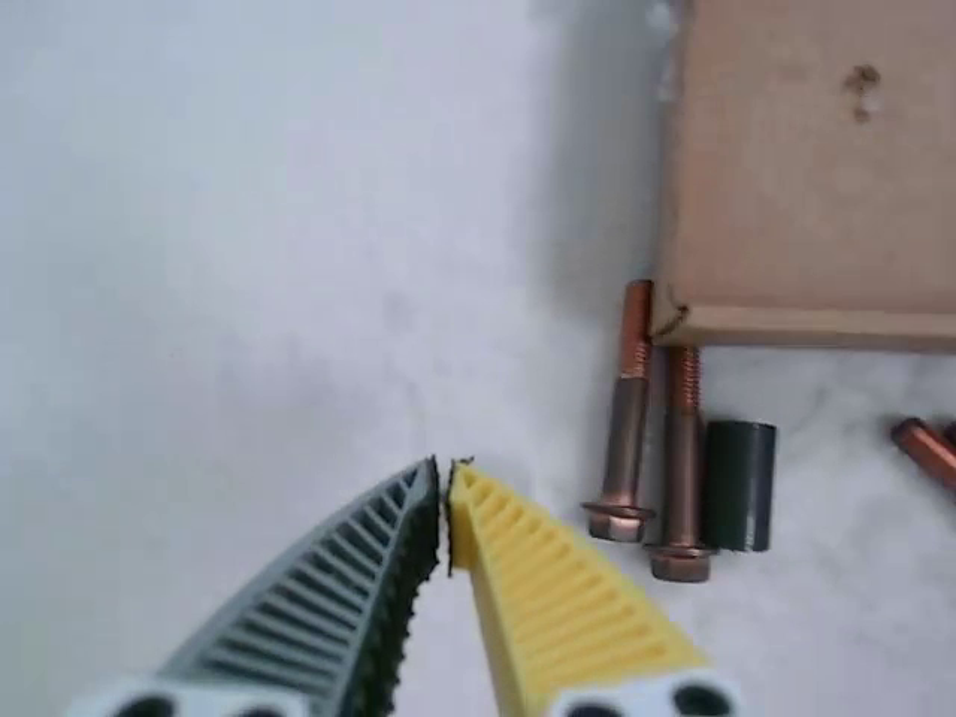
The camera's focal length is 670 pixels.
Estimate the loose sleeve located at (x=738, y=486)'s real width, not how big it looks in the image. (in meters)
roughly 0.018 meters
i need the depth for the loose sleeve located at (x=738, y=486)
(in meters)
0.181 meters or so.
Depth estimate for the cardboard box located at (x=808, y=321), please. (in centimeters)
Close to 15.6 centimeters.
